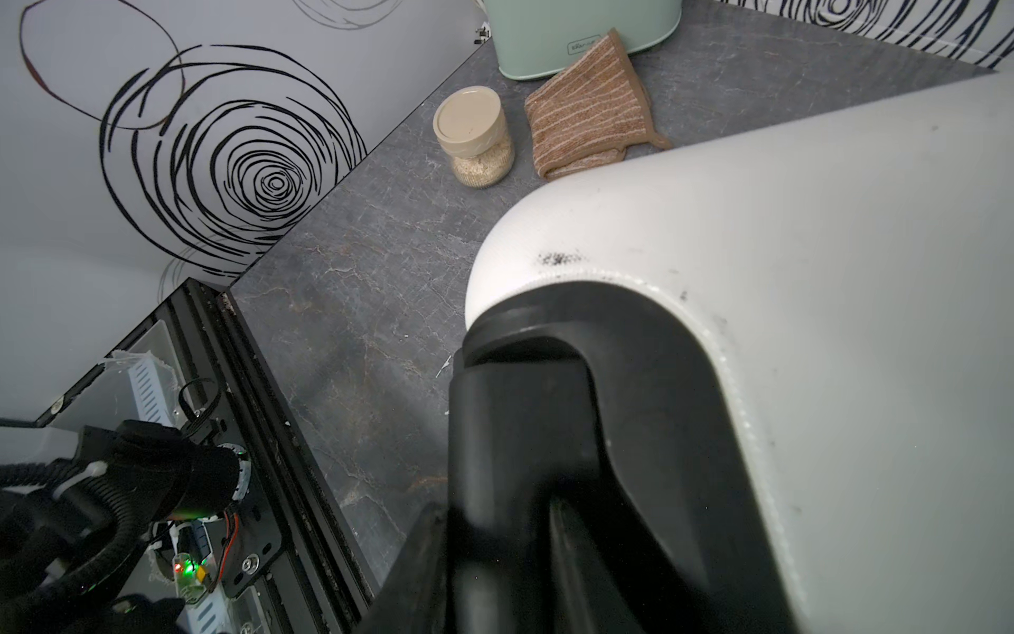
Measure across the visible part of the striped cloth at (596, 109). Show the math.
Physical size ≈ 13.4 cm
Edge pixels: (533, 140), (642, 87)
Size in pixels = √((642 - 533)² + (140 - 87)²) = 121 px
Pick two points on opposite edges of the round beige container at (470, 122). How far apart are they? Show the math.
Physical size ≈ 7.5 cm
Edge pixels: (442, 147), (506, 128)
Size in pixels = √((506 - 442)² + (147 - 128)²) = 67 px
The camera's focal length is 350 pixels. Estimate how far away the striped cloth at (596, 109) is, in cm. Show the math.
Depth = focal length · physical size / size in pixels = 350 · 13.4 / 121 = 38.8 cm
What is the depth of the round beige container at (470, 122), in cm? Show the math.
Depth = focal length · physical size / size in pixels = 350 · 7.5 / 67 = 39.2 cm
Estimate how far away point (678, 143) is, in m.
0.389
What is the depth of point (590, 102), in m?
0.414
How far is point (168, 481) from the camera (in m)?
0.294
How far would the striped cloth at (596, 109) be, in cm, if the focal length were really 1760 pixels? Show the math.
Depth = focal length · physical size / size in pixels = 1760 · 13.4 / 121 = 194.9 cm
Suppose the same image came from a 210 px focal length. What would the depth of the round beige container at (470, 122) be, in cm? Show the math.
Depth = focal length · physical size / size in pixels = 210 · 7.5 / 67 = 23.5 cm
